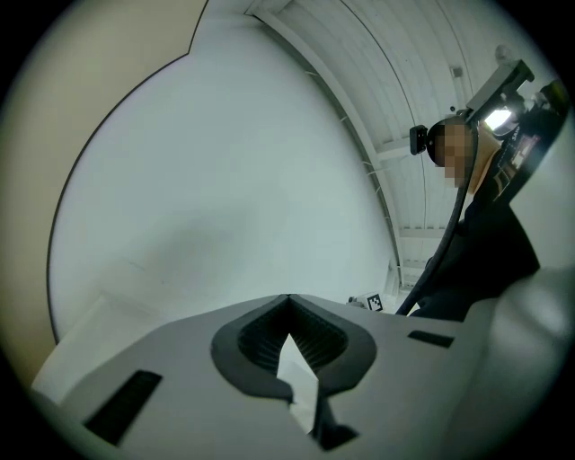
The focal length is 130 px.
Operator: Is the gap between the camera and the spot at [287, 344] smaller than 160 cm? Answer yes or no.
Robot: yes
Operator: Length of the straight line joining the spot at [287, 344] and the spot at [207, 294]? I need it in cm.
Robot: ~56.8 cm
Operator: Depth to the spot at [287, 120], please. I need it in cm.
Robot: ~70.3 cm
